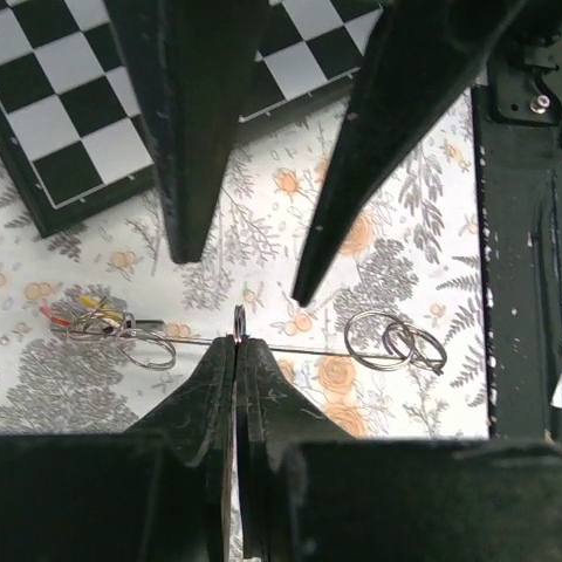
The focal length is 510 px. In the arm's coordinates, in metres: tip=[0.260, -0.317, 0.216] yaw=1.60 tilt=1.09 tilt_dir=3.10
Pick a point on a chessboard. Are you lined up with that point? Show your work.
Chessboard: pixel (29, 47)
Going straight down, the gripper lands at: (211, 375)
Error right in the picture ≈ -0.129 m
Error up in the picture ≈ 0.218 m
Picture right, in the arm's axes = (cos(yaw), sin(yaw)) = (cos(1.60), sin(1.60)) = (-0.029, 1.000)
Picture up, in the arm's axes = (-sin(yaw), cos(yaw)) = (-1.000, -0.029)
Move = error right · picture right + error up · picture up = -0.129 · (-0.029, 1.000) + 0.218 · (-1.000, -0.029) = (-0.214, -0.135) m
New position = tip + move = (0.260, -0.317) + (-0.214, -0.135) = (0.046, -0.452) m
Distance to move = √((-0.214)² + (-0.135)²) = 0.253 m
Lined up (within 0.02 m)? 0.253 ≥ 0.02, so no
